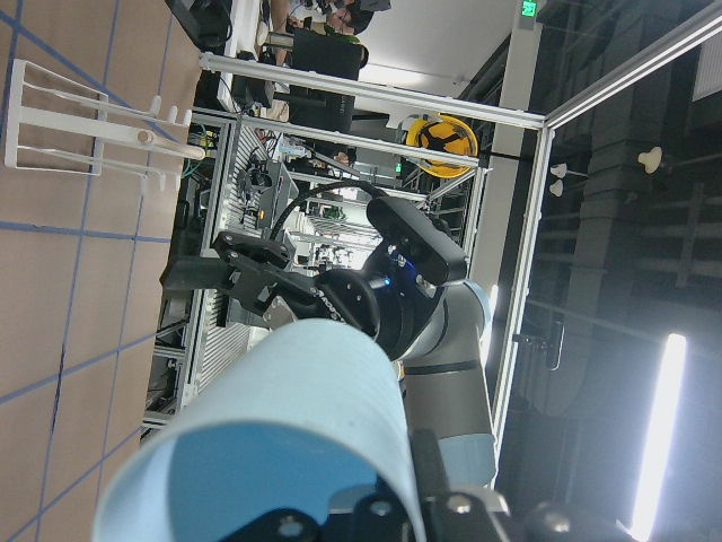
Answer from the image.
The depth gap between the spot at x=88, y=473 and the farther spot at x=252, y=40 is 0.982 m.
From the look of it, the spot at x=366, y=346 is 0.183 m from the camera.
From where the picture was taken, the spot at x=406, y=369 is about 0.472 m away.
The camera depth at the spot at x=369, y=391 is 0.145 m.
The spot at x=519, y=279 appears at a camera distance of 1.419 m.
A straight line from the spot at x=366, y=346 to the spot at x=519, y=279 would be 1.305 m long.
